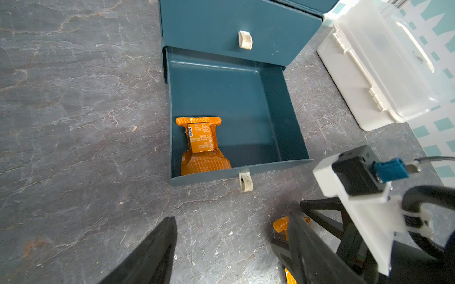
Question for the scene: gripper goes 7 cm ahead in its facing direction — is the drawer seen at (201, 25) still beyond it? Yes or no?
Yes.
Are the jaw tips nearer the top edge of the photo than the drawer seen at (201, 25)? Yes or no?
No.
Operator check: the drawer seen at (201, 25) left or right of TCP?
Left.
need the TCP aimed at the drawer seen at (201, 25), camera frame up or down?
Up.
